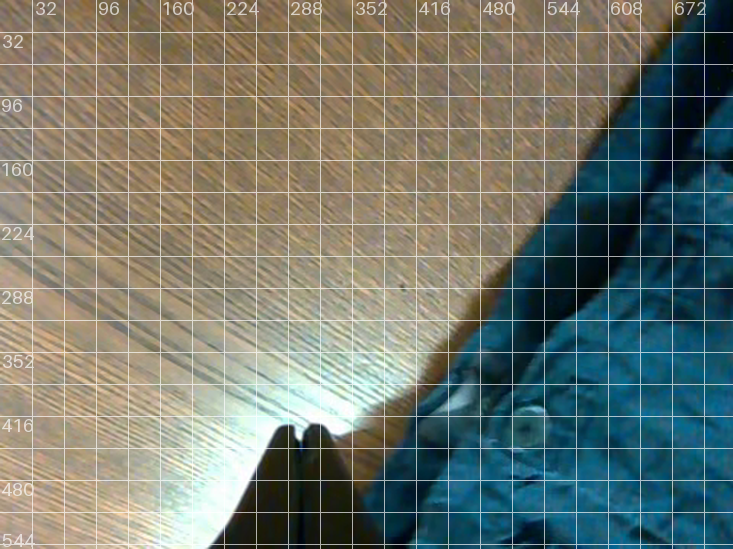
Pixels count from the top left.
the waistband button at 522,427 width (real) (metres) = 0.018
